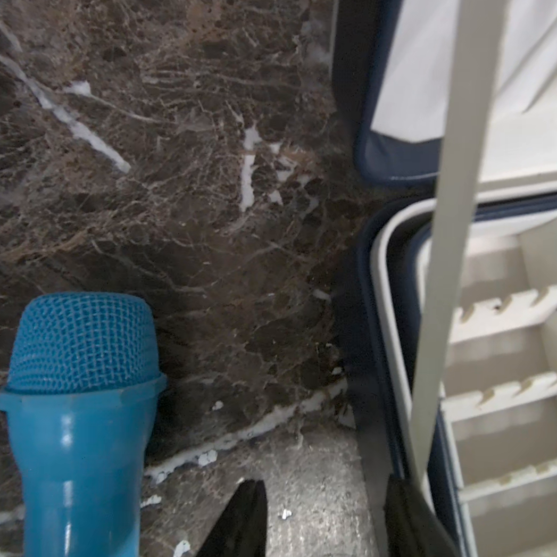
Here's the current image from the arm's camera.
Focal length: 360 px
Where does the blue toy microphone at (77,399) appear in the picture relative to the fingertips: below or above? Above
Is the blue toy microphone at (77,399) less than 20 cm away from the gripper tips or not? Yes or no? Yes
